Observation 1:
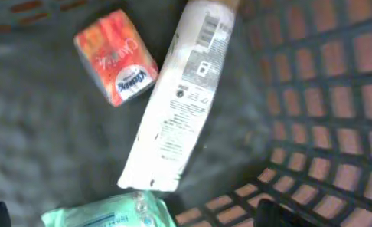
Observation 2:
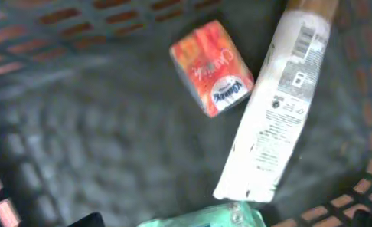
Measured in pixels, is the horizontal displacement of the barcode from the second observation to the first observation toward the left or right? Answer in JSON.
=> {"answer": "left"}
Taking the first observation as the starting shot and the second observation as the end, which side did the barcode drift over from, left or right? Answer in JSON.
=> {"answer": "left"}
